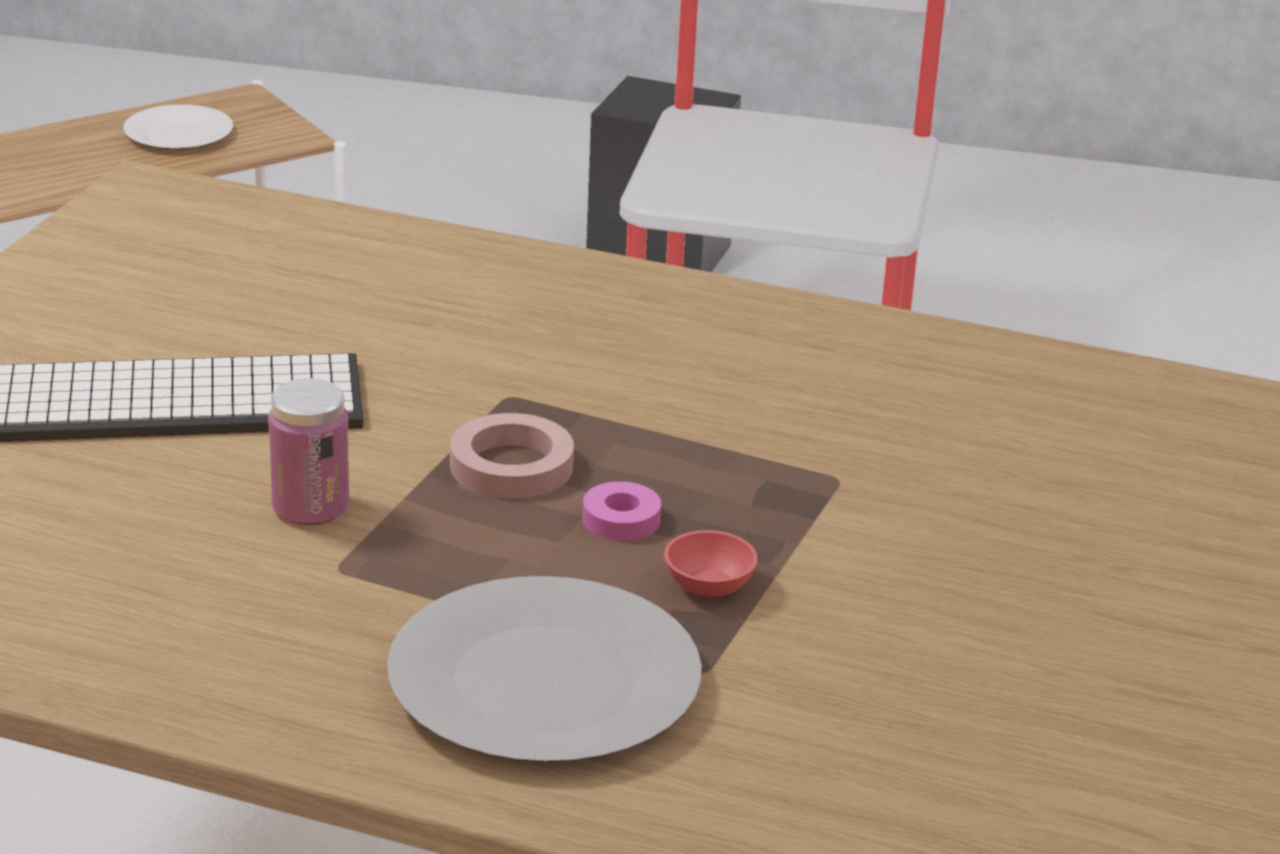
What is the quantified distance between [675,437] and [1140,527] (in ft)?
1.455

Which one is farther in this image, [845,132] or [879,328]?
[845,132]

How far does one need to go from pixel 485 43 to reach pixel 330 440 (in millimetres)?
3031

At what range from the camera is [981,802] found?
1882 millimetres

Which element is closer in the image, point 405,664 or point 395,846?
point 405,664

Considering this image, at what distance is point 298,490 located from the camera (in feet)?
7.077

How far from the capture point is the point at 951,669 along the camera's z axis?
6.669 ft

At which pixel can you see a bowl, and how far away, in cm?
(710, 562), 214.3 cm

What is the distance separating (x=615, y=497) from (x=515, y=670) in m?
0.269

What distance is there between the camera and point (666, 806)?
186.2 centimetres

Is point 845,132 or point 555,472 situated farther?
point 845,132

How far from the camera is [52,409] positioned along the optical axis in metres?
2.305

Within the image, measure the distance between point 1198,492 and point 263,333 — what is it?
3.081 ft

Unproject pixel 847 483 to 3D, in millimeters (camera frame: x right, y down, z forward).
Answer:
(193, 53, 2284)

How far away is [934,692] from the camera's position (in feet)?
6.574

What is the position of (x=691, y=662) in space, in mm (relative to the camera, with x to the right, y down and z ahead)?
(42, 192, 1995)

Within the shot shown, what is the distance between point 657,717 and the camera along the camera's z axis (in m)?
1.932

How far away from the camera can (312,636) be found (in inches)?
80.08
